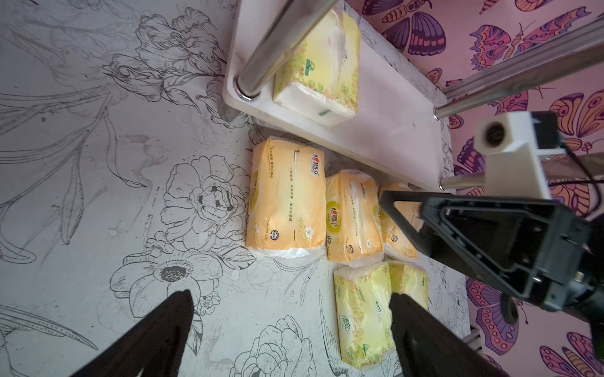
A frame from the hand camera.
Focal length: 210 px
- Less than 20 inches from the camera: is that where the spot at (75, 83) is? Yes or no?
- yes
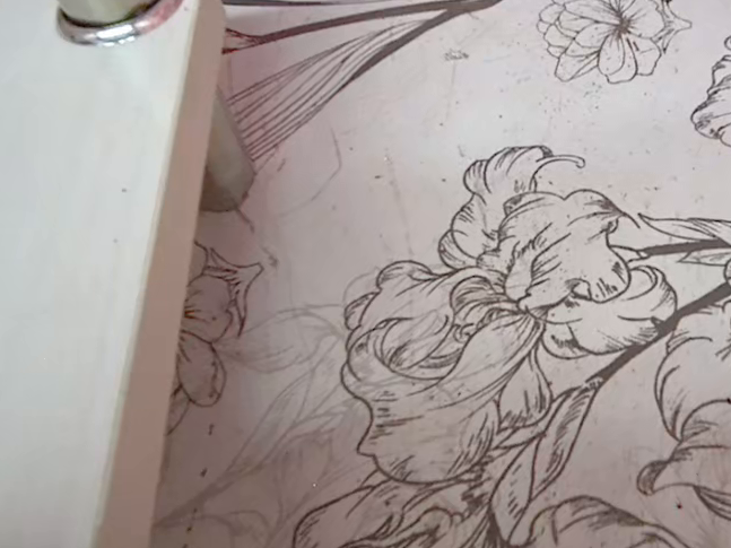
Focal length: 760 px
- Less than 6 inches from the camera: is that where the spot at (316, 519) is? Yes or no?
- no
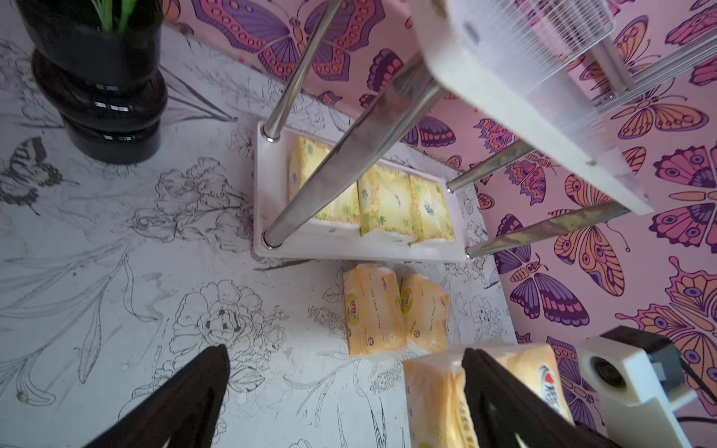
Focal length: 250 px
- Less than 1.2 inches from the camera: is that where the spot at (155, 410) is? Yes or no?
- no
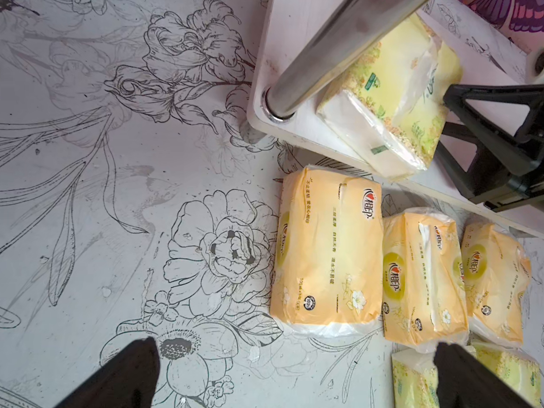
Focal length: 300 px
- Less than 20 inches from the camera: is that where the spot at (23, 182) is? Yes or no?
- yes
